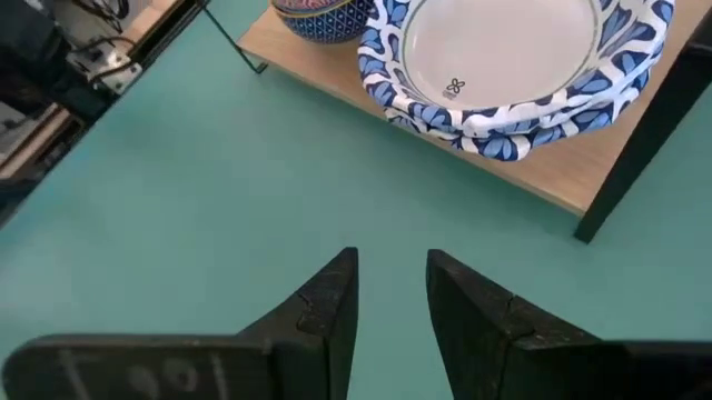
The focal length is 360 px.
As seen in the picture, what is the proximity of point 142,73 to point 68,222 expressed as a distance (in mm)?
242

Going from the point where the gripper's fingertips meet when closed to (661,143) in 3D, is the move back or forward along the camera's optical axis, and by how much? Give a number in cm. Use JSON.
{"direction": "forward", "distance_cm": 3.1}

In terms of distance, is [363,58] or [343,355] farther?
[363,58]

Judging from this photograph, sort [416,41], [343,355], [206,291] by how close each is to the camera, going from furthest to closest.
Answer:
[206,291] > [416,41] > [343,355]

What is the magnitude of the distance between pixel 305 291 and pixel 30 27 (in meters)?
0.561

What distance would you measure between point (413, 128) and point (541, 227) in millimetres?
124

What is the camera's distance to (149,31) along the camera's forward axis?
0.553 metres

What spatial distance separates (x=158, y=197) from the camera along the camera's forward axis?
42.3cm

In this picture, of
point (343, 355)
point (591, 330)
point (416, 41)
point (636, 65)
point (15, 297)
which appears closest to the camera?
point (343, 355)

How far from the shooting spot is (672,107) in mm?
124

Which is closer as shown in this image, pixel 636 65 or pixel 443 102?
pixel 636 65

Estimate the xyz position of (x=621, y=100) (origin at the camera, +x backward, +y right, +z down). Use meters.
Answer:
(-0.202, 0.148, -0.058)

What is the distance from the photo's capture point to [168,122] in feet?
1.560

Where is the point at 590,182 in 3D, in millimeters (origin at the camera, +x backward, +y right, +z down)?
(-226, 145, -12)

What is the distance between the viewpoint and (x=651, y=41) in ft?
0.594

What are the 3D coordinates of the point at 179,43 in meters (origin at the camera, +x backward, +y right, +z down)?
(-0.545, -0.276, -0.241)

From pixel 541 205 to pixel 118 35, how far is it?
0.672 metres

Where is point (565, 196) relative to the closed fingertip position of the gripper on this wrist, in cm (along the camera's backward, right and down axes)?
(-12.0, 12.0, -2.2)

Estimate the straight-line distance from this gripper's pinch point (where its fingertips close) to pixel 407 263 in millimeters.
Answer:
189

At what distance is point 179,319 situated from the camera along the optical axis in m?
0.344

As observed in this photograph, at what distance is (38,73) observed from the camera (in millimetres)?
446

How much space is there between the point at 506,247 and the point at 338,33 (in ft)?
0.751

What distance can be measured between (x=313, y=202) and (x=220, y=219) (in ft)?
0.351

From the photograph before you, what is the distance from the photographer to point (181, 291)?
35.7cm

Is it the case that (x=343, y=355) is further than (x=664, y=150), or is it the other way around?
(x=664, y=150)

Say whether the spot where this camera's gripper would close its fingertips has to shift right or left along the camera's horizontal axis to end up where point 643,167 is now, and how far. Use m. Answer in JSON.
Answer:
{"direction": "right", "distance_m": 0.114}

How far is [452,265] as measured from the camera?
9.1cm
